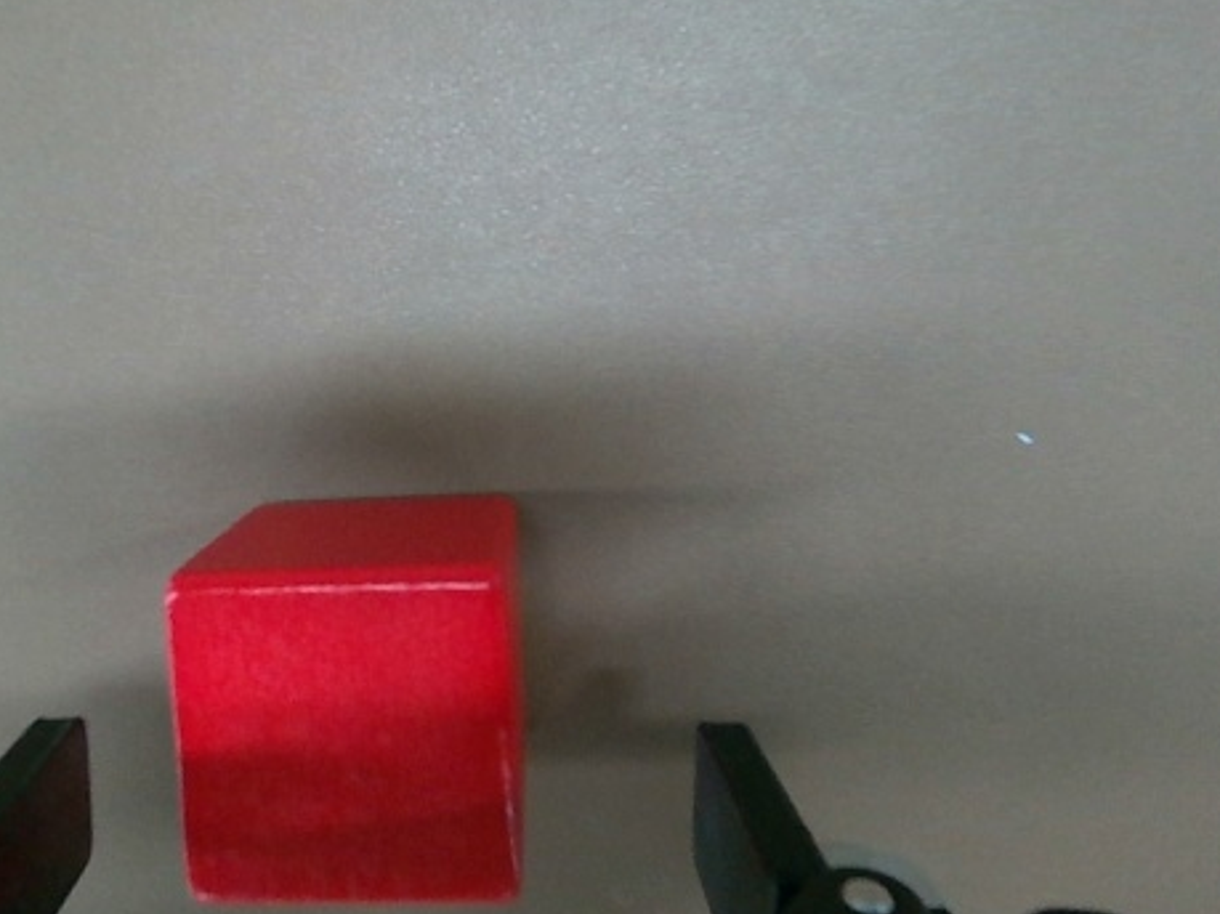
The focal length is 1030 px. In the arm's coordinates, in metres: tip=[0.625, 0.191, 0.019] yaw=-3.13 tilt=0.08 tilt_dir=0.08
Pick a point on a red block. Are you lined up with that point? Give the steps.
Red block: at (349, 697)
Where the gripper would land: (395, 746)
Error right in the picture ~ -0.001 m
Error up in the picture ~ 0.021 m
Picture right, in the arm's axes = (cos(yaw), sin(yaw)) = (cos(-3.13), sin(-3.13)) = (-1.000, -0.012)
Picture up, in the arm's axes = (-sin(yaw), cos(yaw)) = (0.012, -1.000)
Move = error right * picture right + error up * picture up = -0.001 * (-1.000, -0.012) + 0.021 * (0.012, -1.000) = (0.001, -0.021) m
Target = tip + move = (0.625, 0.191) + (0.001, -0.021) = (0.626, 0.170) m
Length of the move = sqrt(0.001**2 + (-0.021)**2) = 0.021 m
Lined up (within 0.02 m)? 0.021 >= 0.02, so no
